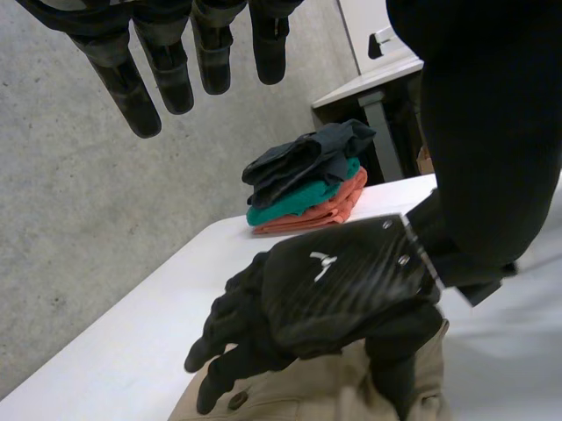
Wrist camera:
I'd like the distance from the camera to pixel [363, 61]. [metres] 2.432 metres
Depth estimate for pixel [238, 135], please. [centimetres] 116.4 centimetres
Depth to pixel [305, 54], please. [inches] 69.7 inches
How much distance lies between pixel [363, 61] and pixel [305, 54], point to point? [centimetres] 84.3 centimetres
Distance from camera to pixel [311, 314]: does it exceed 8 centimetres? Yep
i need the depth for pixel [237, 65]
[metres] 1.226 metres
